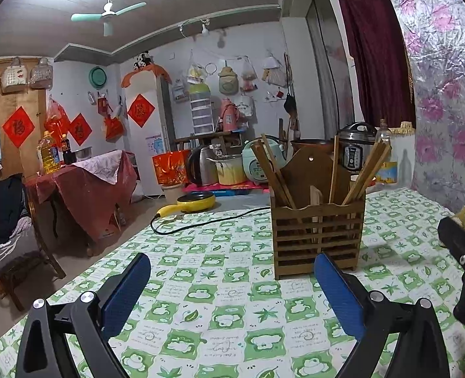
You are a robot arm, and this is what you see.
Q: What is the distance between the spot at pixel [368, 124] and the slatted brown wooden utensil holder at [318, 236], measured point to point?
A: 3.0 feet
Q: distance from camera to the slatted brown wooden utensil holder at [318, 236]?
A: 0.9 feet
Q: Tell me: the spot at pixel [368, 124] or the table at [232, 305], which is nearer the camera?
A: the table at [232, 305]
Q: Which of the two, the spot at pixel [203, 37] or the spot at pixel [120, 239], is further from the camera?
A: the spot at pixel [203, 37]
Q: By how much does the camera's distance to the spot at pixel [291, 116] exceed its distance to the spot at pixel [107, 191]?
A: 2.4 feet
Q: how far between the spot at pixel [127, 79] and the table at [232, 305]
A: 9.4 feet
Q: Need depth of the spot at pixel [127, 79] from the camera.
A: 7.0 feet
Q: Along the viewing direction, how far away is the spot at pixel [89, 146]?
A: 7.2 feet
